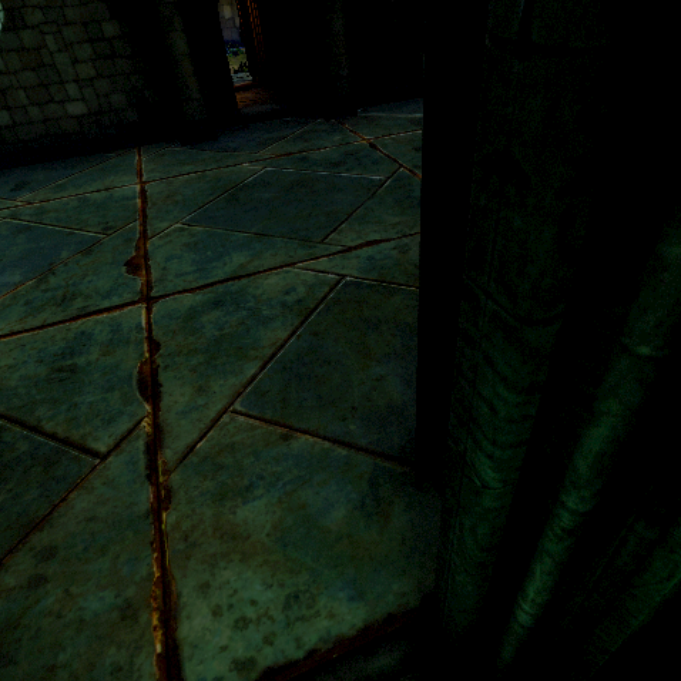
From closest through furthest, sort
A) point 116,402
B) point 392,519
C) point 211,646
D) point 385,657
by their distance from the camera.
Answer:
point 385,657
point 211,646
point 392,519
point 116,402

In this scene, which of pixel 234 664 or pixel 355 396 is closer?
pixel 234 664

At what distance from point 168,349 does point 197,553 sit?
2.18 metres

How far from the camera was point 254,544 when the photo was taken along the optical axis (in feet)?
9.42

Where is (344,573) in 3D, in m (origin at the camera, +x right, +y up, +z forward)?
(0.03, -1.38, 2.68)

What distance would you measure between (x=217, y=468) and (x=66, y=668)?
134cm

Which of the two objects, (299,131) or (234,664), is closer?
(234,664)

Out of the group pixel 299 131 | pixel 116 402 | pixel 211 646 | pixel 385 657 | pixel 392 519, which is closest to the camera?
pixel 385 657

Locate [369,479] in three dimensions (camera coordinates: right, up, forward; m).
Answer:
(0.21, -0.97, 3.15)

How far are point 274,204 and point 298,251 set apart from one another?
63.2 inches

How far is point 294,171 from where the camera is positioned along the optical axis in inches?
316

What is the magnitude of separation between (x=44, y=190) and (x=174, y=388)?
648 centimetres

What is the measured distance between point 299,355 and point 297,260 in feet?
5.86

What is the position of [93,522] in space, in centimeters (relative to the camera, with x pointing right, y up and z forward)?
(-165, -122, 312)

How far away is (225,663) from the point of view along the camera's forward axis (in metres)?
2.39

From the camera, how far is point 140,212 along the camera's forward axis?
718 centimetres

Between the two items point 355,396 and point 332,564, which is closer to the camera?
point 332,564

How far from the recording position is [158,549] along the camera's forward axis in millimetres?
2915

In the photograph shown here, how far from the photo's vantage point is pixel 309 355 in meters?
4.22

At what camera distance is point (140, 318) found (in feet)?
16.2

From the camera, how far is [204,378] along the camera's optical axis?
4.12m

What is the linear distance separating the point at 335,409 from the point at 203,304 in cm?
221

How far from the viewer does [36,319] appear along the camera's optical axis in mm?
5111
